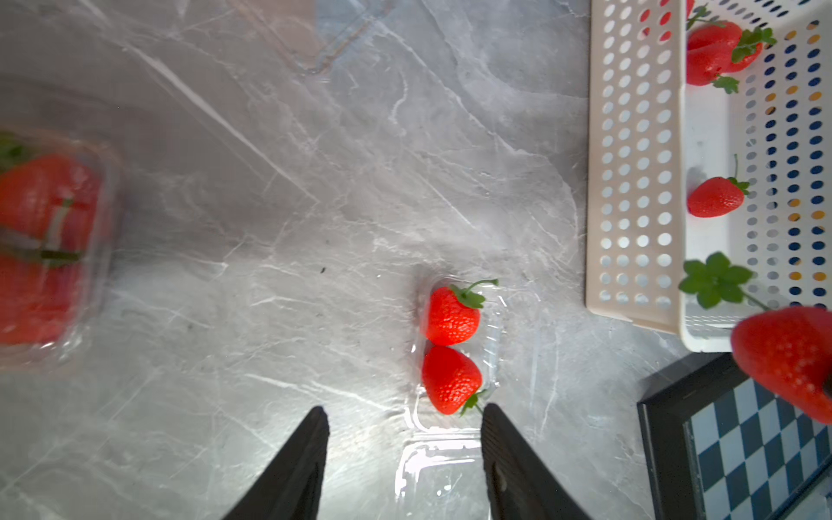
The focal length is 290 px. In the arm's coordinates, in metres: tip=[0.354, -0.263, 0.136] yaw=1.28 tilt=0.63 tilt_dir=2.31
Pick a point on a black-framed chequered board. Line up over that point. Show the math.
Black-framed chequered board: at (743, 463)
Going straight down, the gripper lands at: (350, 342)
Gap right in the image: about 0.390 m
Gap up in the image: about -0.134 m
Image right, in the arm's axes = (cos(yaw), sin(yaw)) = (cos(1.28), sin(1.28)) = (0.287, 0.958)
Image up, in the arm's axes = (-sin(yaw), cos(yaw)) = (-0.958, 0.287)
Move = gap right * image right + gap up * image up = 0.390 * (0.287, 0.958) + (-0.134) * (-0.958, 0.287) = (0.240, 0.335) m
Target = tip + move = (0.354, -0.263) + (0.240, 0.335) = (0.594, 0.072) m
Distance to move = sqrt(0.240^2 + 0.335^2) = 0.412 m
Lined up already (within 0.02 m)? 0.412 >= 0.02, so no
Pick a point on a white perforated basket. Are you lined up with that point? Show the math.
White perforated basket: at (668, 131)
Going straight down, the gripper lands at: (350, 342)
Gap right in the image: about 0.227 m
Gap up in the image: about 0.146 m
Image right, in the arm's axes = (cos(yaw), sin(yaw)) = (cos(1.28), sin(1.28)) = (0.287, 0.958)
Image up, in the arm's axes = (-sin(yaw), cos(yaw)) = (-0.958, 0.287)
Move = gap right * image right + gap up * image up = 0.227 * (0.287, 0.958) + 0.146 * (-0.958, 0.287) = (-0.075, 0.259) m
Target = tip + move = (0.354, -0.263) + (-0.075, 0.259) = (0.279, -0.004) m
Distance to move = sqrt((-0.075)^2 + 0.259^2) = 0.270 m
Lined up (within 0.02 m)? 0.270 >= 0.02, so no
